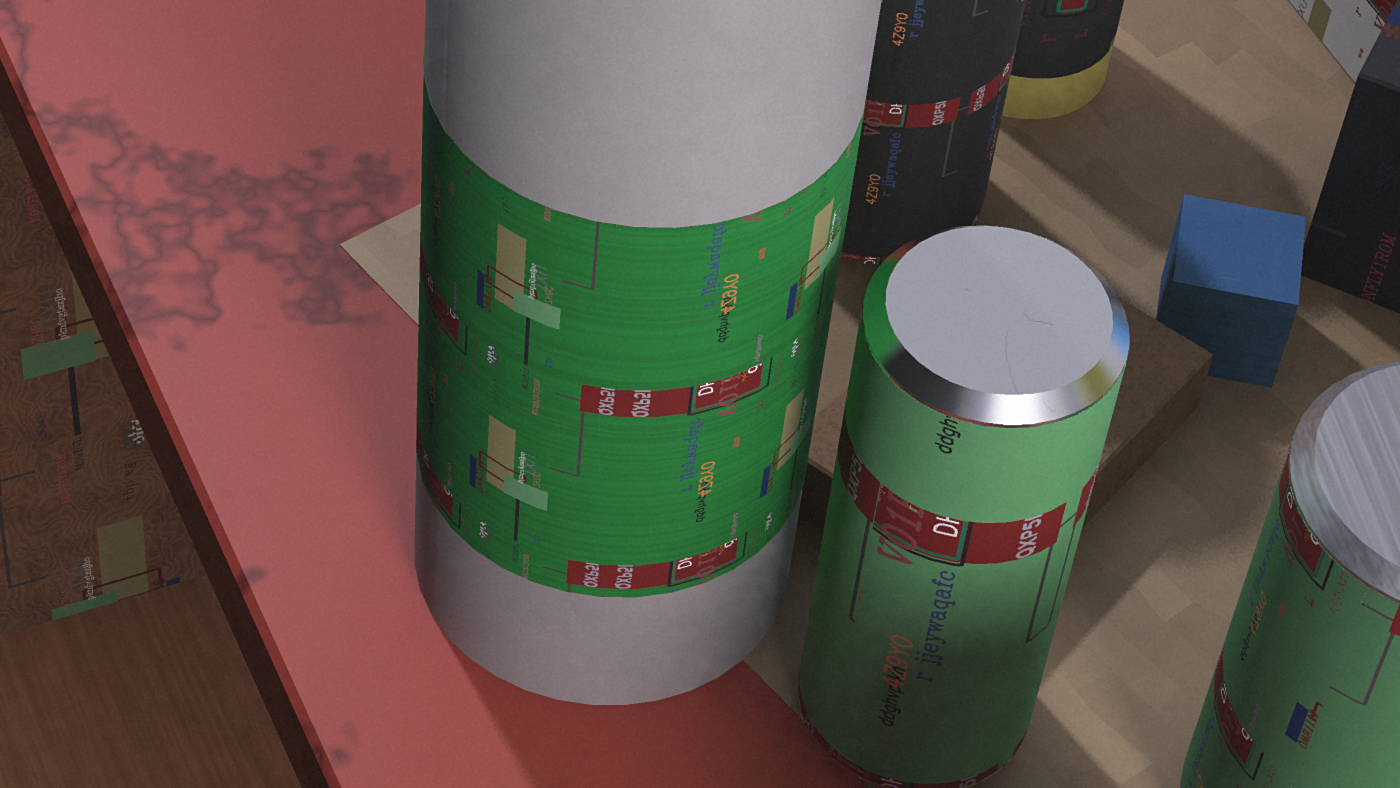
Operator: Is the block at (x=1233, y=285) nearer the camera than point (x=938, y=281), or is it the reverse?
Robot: point (x=938, y=281)
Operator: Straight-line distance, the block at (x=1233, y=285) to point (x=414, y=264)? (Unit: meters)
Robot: 0.203 metres
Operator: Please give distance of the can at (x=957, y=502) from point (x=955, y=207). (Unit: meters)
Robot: 0.187 metres
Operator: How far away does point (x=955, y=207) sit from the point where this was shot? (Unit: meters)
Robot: 0.814 metres
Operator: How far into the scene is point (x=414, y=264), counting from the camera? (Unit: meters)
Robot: 0.815 metres
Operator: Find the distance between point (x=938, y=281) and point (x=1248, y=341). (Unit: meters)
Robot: 0.183 metres
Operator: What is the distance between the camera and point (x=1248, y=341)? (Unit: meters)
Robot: 0.800 metres
